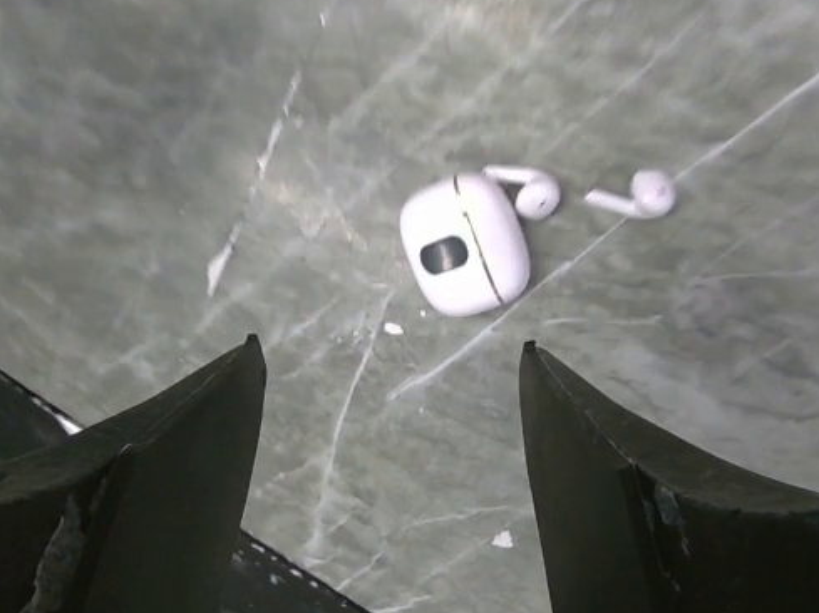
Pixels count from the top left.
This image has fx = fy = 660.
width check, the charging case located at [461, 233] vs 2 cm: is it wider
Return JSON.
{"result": true}
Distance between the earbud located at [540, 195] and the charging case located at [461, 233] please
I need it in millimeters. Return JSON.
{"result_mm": 33}
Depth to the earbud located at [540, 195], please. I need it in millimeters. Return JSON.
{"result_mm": 249}
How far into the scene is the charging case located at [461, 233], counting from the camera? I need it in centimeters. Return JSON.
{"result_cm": 24.7}
